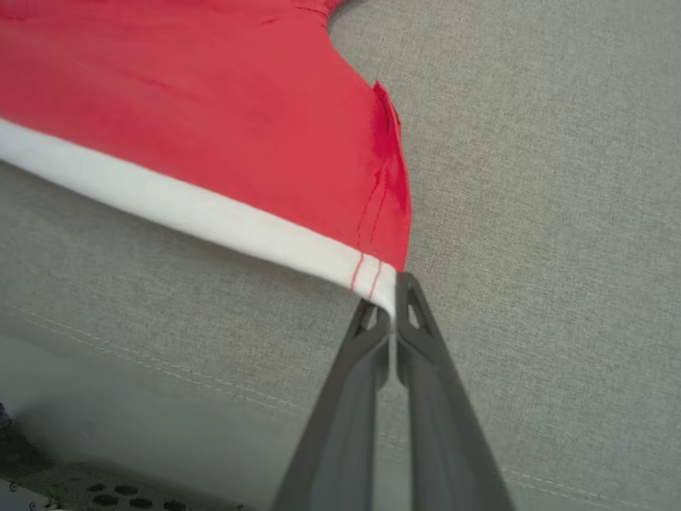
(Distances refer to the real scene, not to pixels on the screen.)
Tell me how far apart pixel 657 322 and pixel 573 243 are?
66 mm

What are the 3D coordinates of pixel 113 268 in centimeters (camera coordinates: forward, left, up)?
(21.3, 13.0, -0.8)

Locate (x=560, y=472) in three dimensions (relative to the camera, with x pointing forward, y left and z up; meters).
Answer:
(0.174, -0.118, -0.118)

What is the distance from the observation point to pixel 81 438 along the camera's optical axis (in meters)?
0.201

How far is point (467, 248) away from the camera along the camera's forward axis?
19.6 centimetres

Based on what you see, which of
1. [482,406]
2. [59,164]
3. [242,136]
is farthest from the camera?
[242,136]

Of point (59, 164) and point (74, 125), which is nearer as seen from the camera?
point (59, 164)

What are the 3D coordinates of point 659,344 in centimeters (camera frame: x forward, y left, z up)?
(17.8, -18.3, -5.2)

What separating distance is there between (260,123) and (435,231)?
0.119 m

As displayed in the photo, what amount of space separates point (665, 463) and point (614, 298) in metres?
0.094

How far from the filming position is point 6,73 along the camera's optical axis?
196mm

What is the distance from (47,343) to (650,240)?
1.206ft

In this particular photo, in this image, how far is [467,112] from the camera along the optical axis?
21.4 centimetres

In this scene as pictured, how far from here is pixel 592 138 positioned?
208 millimetres

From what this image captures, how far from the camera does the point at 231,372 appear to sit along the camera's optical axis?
7.94 inches

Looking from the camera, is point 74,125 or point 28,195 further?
point 28,195

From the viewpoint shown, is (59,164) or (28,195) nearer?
(59,164)

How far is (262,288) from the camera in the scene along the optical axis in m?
0.201

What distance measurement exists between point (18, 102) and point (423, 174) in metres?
0.225

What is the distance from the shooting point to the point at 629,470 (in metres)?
0.169

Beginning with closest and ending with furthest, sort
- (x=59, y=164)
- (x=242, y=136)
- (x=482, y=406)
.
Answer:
(x=59, y=164) → (x=482, y=406) → (x=242, y=136)

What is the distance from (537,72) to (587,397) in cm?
20.9

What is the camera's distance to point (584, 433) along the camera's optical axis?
0.573 ft
